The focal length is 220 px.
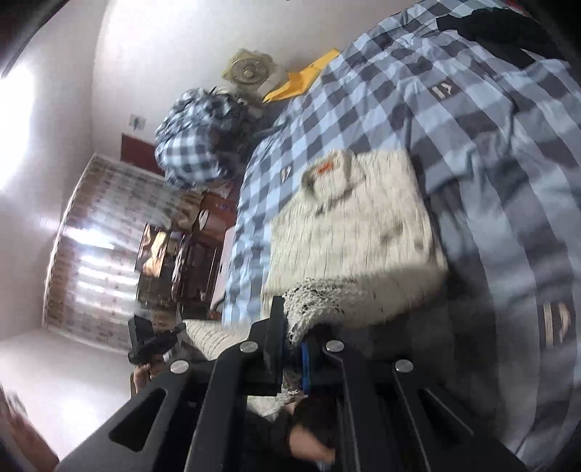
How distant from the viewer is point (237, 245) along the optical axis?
75.4cm

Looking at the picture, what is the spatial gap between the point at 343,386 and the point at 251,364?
0.035 m

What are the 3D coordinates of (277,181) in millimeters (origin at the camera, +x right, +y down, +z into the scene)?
(-44, -200, 669)

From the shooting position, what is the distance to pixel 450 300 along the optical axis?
223 mm

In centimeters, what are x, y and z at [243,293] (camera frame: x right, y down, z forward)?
(-14.2, 13.7, 62.3)

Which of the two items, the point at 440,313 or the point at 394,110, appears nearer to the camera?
the point at 440,313

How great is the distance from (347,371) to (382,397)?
0.81 inches

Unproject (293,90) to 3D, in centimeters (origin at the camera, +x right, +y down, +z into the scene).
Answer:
(0.4, -65.9, 77.6)

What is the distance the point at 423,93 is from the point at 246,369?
517 mm

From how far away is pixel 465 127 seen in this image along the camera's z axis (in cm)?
24.2

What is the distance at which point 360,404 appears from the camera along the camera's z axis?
4.9cm

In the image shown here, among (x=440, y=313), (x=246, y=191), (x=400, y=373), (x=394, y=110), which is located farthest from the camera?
(x=246, y=191)

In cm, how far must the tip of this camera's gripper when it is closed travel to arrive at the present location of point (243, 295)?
51.5

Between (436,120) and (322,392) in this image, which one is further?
(436,120)

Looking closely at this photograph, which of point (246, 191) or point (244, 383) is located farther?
point (246, 191)

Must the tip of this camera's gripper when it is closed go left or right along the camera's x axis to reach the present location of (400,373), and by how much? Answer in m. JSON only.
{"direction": "right", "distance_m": 0.037}

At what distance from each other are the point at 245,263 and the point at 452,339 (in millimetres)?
579

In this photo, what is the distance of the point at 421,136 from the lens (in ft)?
1.018

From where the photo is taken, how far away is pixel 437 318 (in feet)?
0.745

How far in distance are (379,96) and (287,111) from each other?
1.558 ft

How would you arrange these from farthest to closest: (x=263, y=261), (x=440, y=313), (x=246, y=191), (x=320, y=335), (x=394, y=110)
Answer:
1. (x=246, y=191)
2. (x=263, y=261)
3. (x=394, y=110)
4. (x=440, y=313)
5. (x=320, y=335)

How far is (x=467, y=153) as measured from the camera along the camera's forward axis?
9.43 inches

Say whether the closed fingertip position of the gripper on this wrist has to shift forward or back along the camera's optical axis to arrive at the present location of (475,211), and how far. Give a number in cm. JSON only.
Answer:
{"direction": "forward", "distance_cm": 9.6}

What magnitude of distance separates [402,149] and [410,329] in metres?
0.285

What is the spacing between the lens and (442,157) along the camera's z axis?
274 millimetres

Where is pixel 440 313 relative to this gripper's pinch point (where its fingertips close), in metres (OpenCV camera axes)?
(0.186, 0.049, 0.098)

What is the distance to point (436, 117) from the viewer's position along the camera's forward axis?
0.290 metres
